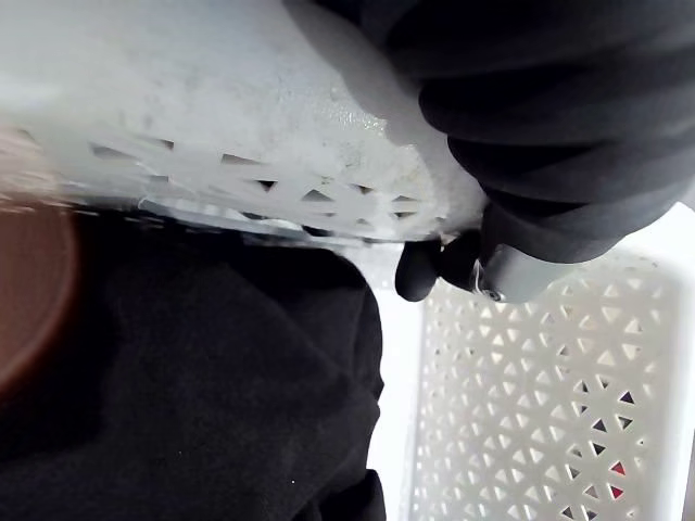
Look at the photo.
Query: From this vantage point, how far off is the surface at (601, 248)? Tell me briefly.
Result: The camera is separated from the surface at (601, 248) by 7.1 cm.
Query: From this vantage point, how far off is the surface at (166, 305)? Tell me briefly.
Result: The camera is separated from the surface at (166, 305) by 9.2 cm.
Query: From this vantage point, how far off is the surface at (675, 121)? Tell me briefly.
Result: The camera is separated from the surface at (675, 121) by 4.1 cm.
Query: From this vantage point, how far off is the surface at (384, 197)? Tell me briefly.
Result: The camera is separated from the surface at (384, 197) by 8.4 cm.
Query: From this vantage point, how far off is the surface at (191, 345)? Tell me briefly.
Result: The camera is separated from the surface at (191, 345) by 9.2 cm.
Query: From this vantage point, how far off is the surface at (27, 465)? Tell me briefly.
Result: The camera is separated from the surface at (27, 465) by 6.9 cm.
